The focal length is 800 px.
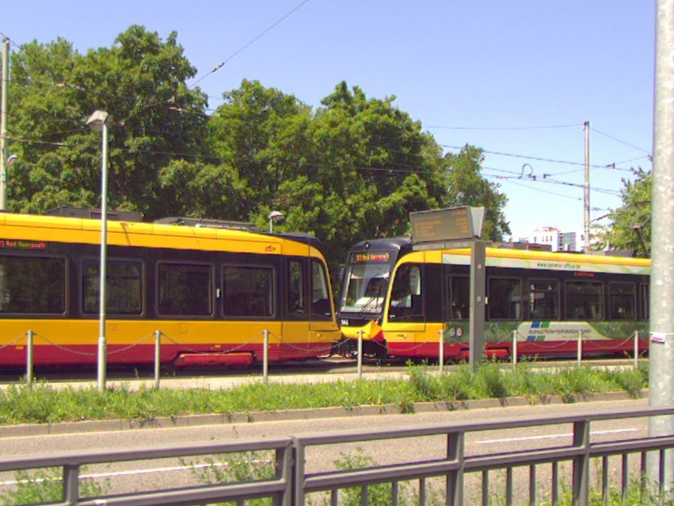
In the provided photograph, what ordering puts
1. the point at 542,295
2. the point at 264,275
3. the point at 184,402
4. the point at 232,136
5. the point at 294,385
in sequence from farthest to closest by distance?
the point at 232,136 > the point at 542,295 > the point at 264,275 > the point at 294,385 > the point at 184,402

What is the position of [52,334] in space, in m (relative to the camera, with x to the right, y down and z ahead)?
(-6.01, 1.64, 16.24)

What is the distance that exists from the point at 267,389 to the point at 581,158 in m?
33.9

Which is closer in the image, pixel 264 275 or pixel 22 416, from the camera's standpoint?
pixel 22 416

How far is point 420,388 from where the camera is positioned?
45.8 ft

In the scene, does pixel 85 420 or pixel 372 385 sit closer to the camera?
pixel 85 420

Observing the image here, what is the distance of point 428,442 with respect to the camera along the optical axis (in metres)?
9.38

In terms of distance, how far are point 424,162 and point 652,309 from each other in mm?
58194

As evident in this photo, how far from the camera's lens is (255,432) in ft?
32.6

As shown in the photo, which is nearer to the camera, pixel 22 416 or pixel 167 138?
pixel 22 416

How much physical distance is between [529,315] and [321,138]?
23917mm

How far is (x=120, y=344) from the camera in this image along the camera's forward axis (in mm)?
17177

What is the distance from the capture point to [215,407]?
11.4m

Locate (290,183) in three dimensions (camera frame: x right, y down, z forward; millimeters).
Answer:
(-2744, -3731, 45617)

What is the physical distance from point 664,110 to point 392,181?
1998 inches

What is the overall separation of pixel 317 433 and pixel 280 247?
1045cm

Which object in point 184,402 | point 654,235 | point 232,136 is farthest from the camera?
point 232,136

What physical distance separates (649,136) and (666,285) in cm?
81

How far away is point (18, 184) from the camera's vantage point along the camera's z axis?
1648 inches

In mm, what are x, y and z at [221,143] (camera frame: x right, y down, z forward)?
(-6869, -6217, 47339)

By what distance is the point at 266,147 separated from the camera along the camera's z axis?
153ft

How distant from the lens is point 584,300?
30.6 m

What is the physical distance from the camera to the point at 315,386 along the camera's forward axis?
1283 centimetres
